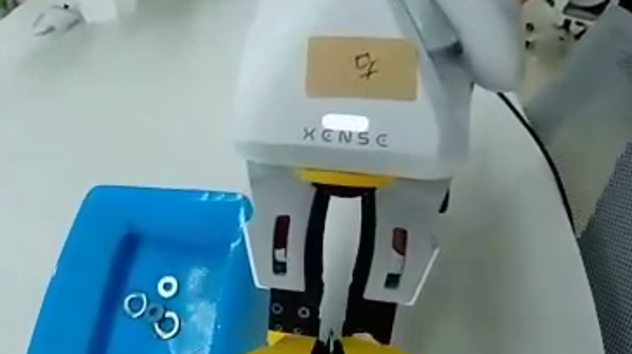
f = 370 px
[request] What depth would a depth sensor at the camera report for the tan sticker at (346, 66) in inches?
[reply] about 3.2 inches
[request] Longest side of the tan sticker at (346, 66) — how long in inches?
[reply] about 1.0 inches
